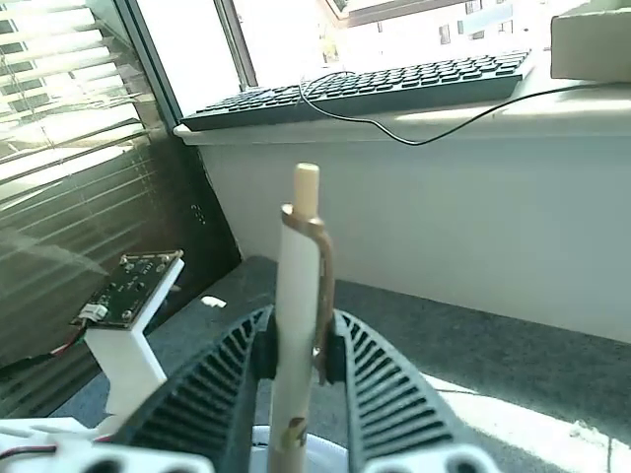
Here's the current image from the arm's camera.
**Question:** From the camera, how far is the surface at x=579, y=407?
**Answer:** 0.420 m

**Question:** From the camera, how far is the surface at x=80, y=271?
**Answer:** 0.652 m

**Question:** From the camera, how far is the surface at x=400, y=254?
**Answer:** 0.602 m

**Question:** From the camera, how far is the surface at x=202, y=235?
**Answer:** 0.789 m

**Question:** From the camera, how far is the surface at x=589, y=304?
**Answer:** 0.470 m

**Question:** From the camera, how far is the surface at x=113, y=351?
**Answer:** 0.176 m

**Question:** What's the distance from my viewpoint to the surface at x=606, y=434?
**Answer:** 0.392 m

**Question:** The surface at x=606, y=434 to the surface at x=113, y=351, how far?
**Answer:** 0.416 m

